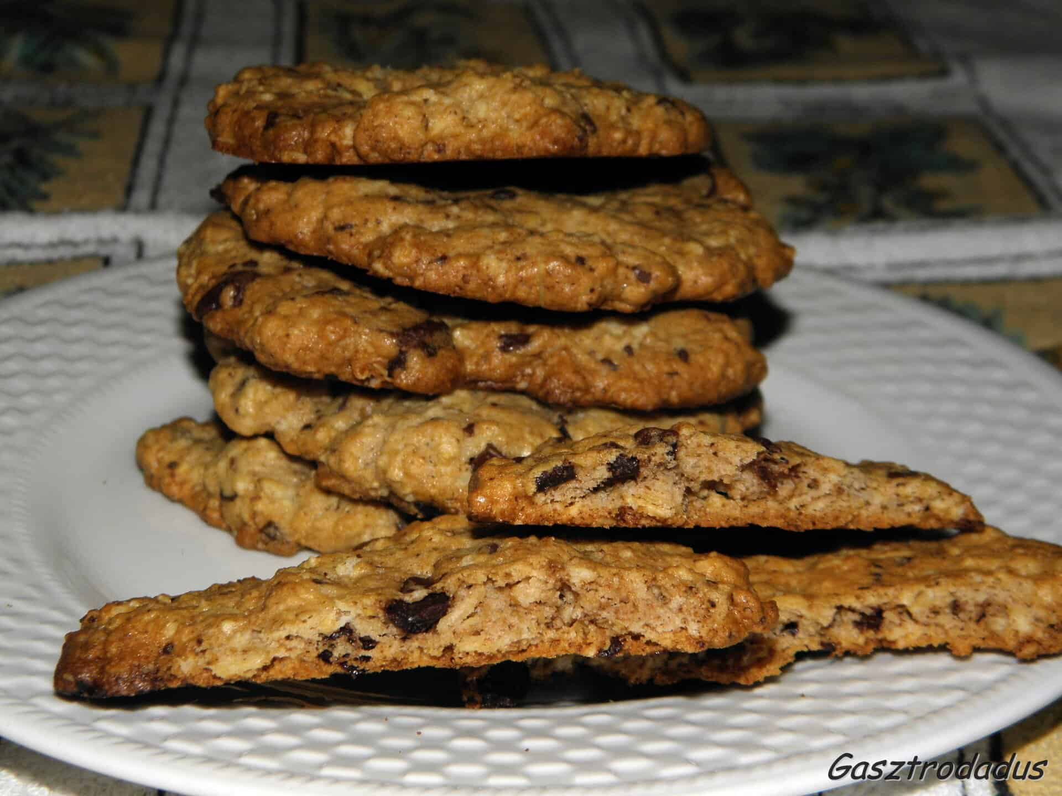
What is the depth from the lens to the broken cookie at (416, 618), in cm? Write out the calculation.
Opposite edges: (59, 659), (774, 604)
Real size across the line of sight ≈ 10.3 cm
Size in the image = √((774 − 59)² + (659 − 604)²) = 717 px
Focal length ≈ 2080 px
Depth = focal length × real size ÷ size in the image = 2080 × 10.3 ÷ 717 = 29.9 cm
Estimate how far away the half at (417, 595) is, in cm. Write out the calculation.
Opposite edges: (59, 659), (775, 604)
Real size across the line of sight ≈ 10.3 cm
Size in the image = √((775 − 59)² + (659 − 604)²) = 718 px
Depth = focal length × real size ÷ size in the image = 2080 × 10.3 ÷ 718 = 29.8 cm
